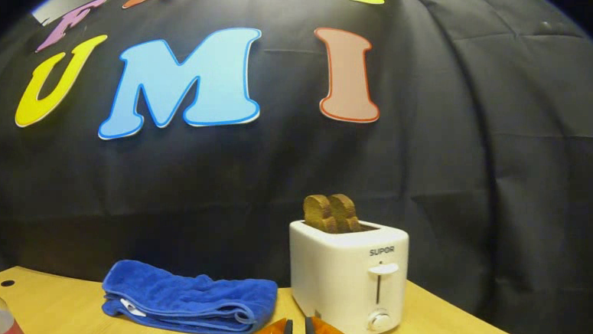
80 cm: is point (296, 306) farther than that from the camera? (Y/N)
N

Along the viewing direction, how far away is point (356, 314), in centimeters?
23.9 cm

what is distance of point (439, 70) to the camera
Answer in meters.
0.559 m

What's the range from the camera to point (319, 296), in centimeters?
26.9 cm

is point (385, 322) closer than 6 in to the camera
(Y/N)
N

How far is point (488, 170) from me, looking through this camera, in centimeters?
43.6 cm

